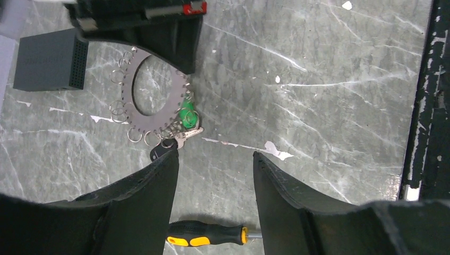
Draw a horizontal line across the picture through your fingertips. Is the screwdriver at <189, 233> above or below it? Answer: In the picture, the screwdriver at <189, 233> is below the fingertips.
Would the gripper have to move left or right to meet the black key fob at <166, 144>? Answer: The black key fob at <166, 144>? left.
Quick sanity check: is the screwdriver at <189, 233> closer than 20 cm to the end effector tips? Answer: Yes
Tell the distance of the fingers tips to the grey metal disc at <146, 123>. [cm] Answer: The fingertips are 21.5 cm from the grey metal disc at <146, 123>.
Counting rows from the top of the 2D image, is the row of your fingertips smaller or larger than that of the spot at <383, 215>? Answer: The row number is smaller for the fingertips.
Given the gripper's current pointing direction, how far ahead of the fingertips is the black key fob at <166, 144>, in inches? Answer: 3.9 in or so.
